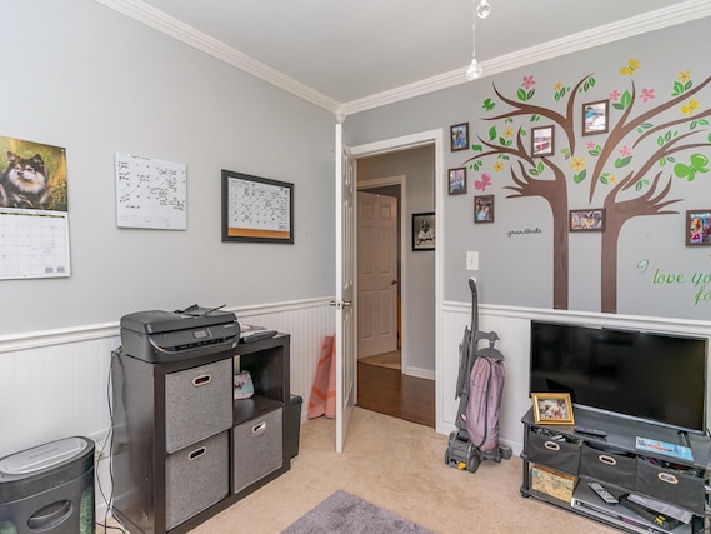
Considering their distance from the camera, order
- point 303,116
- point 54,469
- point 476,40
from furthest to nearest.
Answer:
point 303,116, point 476,40, point 54,469

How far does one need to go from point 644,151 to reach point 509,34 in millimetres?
986

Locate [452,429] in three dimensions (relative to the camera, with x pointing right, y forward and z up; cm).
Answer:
(69, 279, -115)

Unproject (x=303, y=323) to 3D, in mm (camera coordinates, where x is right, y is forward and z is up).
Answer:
(-404, 2994, -430)

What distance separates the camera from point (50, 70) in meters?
1.68

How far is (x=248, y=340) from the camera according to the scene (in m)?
2.07

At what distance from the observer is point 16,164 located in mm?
1587

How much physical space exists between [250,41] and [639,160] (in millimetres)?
2290

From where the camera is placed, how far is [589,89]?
227cm

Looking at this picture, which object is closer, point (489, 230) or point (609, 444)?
point (609, 444)

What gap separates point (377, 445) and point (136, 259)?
6.13 ft

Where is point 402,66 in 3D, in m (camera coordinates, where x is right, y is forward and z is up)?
(0.32, 2.64, 1.34)

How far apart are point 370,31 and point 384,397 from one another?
2.85m

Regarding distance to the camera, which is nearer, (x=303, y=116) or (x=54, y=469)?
(x=54, y=469)

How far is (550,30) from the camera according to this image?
223cm

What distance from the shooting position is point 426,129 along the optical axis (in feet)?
9.42

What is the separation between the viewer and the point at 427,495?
2054 mm

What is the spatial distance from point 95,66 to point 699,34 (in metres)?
2.96

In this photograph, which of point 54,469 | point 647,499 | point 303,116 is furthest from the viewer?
point 303,116

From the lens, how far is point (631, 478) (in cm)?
177

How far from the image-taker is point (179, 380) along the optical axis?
66.9 inches

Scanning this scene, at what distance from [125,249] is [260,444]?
124cm
